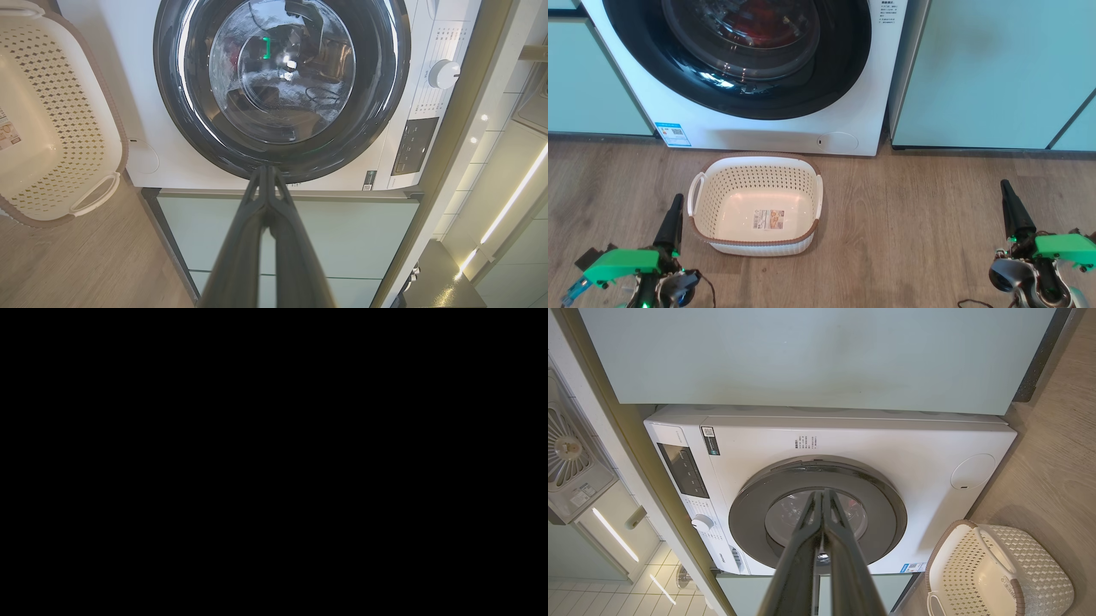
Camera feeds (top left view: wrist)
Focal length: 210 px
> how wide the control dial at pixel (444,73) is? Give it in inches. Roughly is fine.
2
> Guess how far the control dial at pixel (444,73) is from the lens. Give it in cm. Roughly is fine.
41
